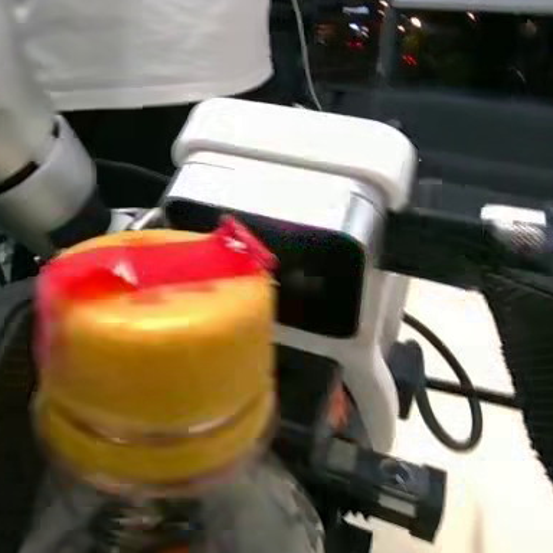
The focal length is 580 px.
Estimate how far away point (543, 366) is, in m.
0.08
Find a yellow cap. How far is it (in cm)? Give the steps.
Position in the image: (156, 395)
Edge pixels: (147, 288), (170, 482)
Size in the image = sqrt((170 - 147)**2 + (482 - 288)**2) = 195 px
True size ~ 2.4 cm
Depth = focal length * true size / size in the image = 580 * 2.4 / 195 = 7.1 cm
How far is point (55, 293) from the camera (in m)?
0.07
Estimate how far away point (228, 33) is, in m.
0.77
